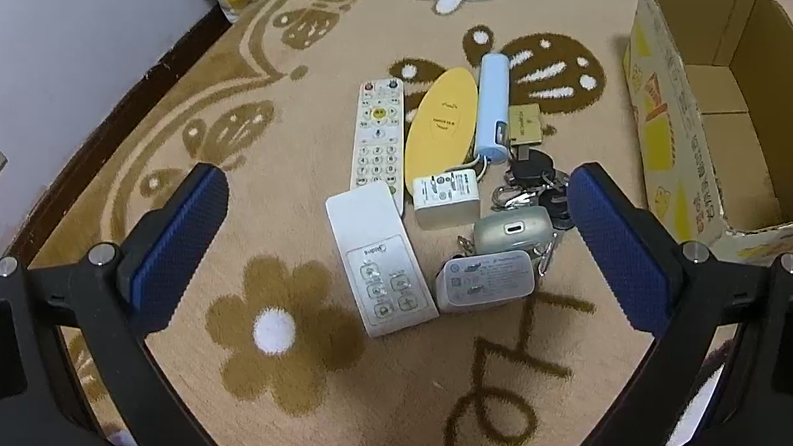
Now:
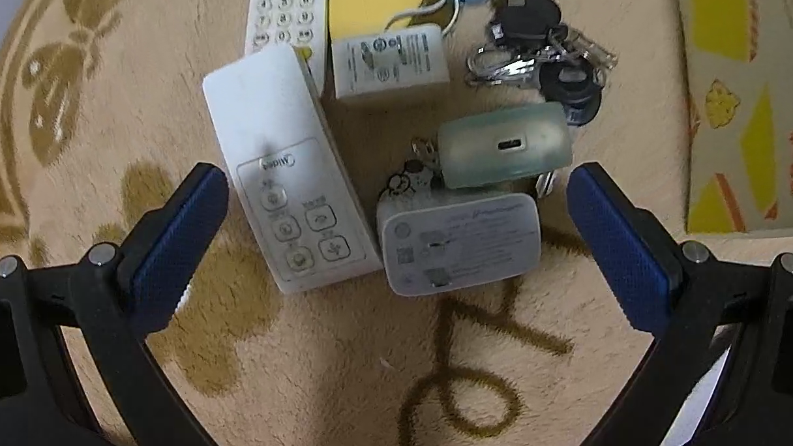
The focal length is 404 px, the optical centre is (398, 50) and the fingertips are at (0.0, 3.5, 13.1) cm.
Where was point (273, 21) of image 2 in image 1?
[369, 171]
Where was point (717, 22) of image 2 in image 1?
[657, 149]
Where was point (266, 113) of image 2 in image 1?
[367, 220]
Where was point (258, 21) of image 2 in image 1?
[359, 170]
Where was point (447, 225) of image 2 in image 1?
[479, 266]
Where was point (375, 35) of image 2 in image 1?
[436, 175]
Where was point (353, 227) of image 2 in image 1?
[421, 289]
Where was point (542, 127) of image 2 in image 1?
[534, 218]
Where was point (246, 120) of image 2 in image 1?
[353, 224]
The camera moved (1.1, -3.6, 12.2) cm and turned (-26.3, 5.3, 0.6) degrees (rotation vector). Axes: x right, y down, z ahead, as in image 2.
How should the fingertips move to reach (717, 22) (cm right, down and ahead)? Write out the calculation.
Same point in image 1: (657, 149)
Lens distortion: too large to triangulate
Depth ≈ 15.7 cm
Right of the camera ≈ 16.2 cm
Down from the camera ≈ -1.4 cm
From the fingertips = (right, down, depth) - fingertips = (16.2, -1.4, 15.7) - (0.0, 3.5, 13.1) = (16.2, -4.9, 2.6) cm
Would closing now pinch that exact spot? no
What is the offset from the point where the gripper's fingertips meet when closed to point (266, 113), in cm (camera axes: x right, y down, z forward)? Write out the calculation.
Same point in image 1: (367, 220)
Lens distortion: too large to triangulate
Depth ≈ 16.5 cm
Right of the camera ≈ -5.6 cm
Down from the camera ≈ 2.7 cm
From the fingertips = (right, down, depth) - fingertips = (-5.6, 2.7, 16.5) - (0.0, 3.5, 13.1) = (-5.6, -0.8, 3.4) cm
Would closing now pinch that exact spot? no
